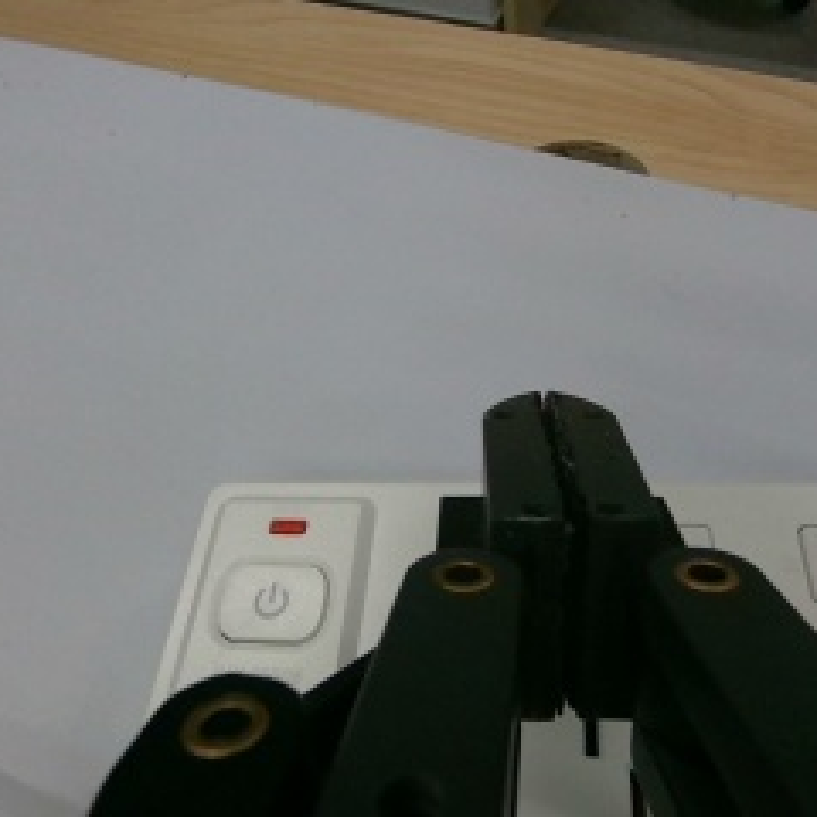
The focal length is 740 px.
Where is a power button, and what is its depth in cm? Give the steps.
Position in the image: (270, 594)
Opposite edges: (219, 602), (325, 602)
Size in pixels = 325 - 219 = 106 px
Actual size ~ 1.8 cm
Distance = focal length * actual size / size in pixels = 740 * 1.8 / 106 = 12.6 cm
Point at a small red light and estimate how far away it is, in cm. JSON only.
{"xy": [280, 525], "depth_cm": 13.1}
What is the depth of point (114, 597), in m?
0.154
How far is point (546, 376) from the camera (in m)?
0.179
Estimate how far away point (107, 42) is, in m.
0.340
